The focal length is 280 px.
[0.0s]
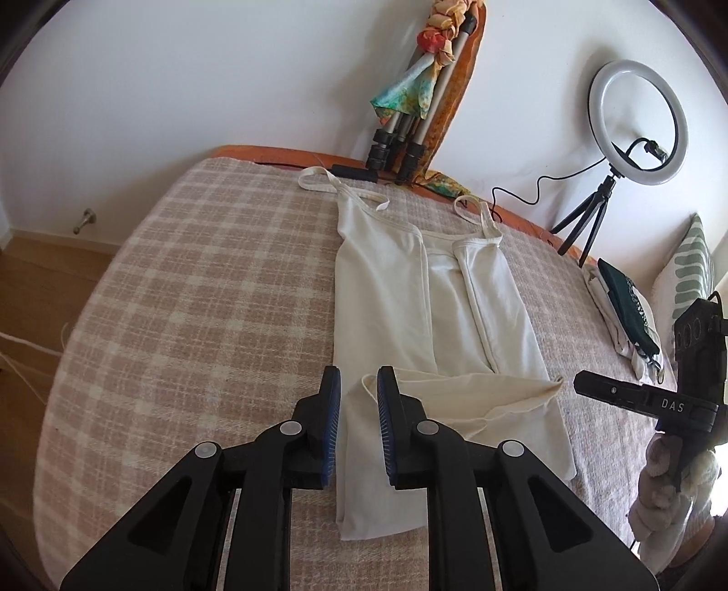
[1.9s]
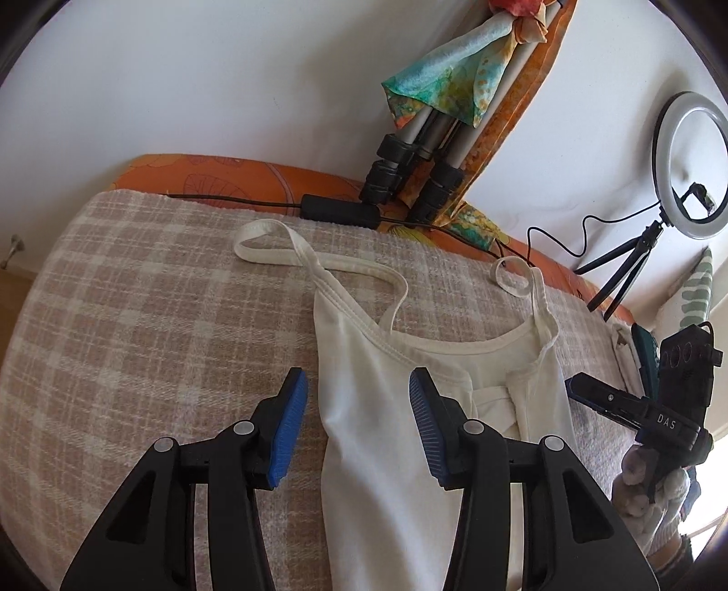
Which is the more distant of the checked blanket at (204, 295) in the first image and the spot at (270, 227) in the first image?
spot at (270, 227) in the first image

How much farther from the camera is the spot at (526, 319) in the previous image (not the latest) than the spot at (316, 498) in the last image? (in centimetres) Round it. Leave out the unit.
17

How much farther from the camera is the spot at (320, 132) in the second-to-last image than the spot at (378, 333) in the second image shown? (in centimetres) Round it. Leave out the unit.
24

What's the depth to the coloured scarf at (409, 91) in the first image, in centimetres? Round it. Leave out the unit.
28

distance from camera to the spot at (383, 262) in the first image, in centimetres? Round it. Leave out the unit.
26

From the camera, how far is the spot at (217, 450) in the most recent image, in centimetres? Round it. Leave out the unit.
6

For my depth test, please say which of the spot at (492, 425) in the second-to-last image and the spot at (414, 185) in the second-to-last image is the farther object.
spot at (414, 185) in the second-to-last image

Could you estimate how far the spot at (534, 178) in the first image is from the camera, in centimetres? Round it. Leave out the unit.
42

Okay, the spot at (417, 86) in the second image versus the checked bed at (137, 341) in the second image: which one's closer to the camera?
checked bed at (137, 341) in the second image

